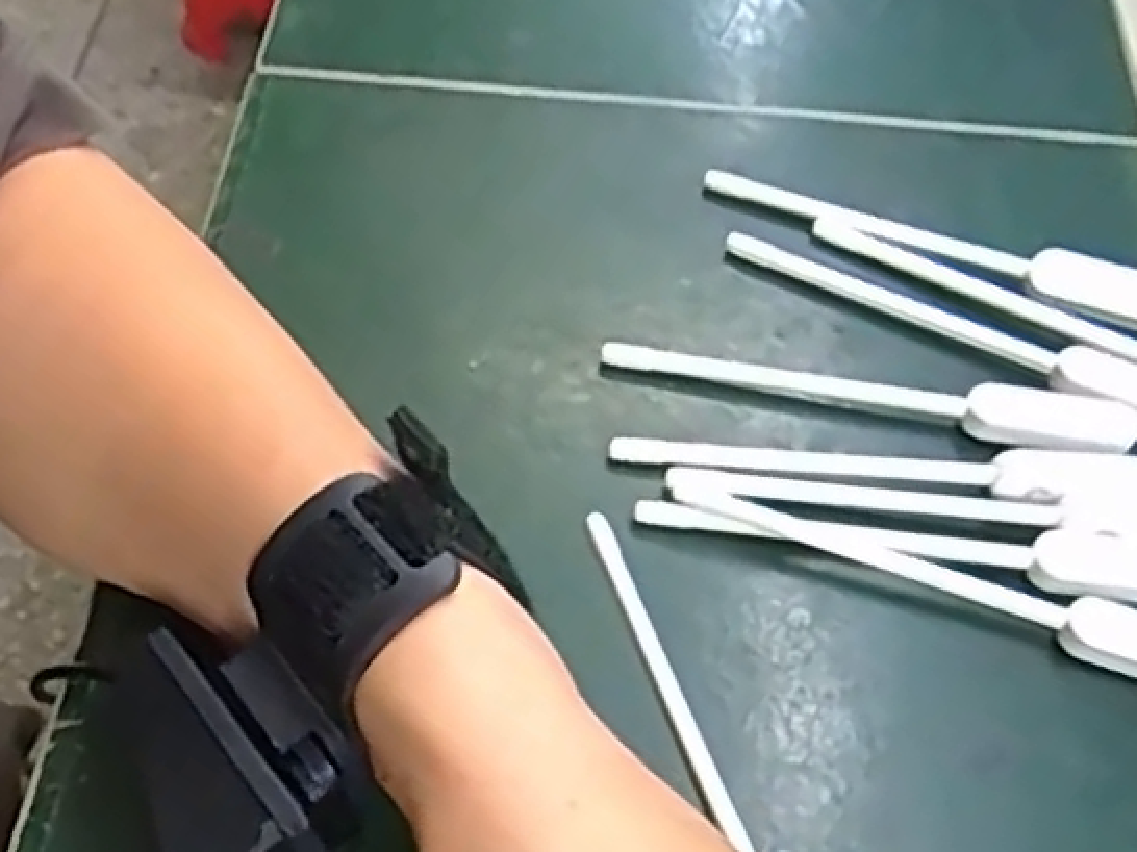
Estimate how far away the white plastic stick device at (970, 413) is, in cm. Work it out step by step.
Opposite edges: (604, 367), (1136, 427)
True size ≈ 15.0 cm
Size in pixels = sqrt((1136 - 604)^2 + (427 - 367)^2) = 535 px
Focal length ≈ 1240 px
Distance from the camera = focal length * true size / size in pixels = 1240 * 15.0 / 535 = 34.8 cm
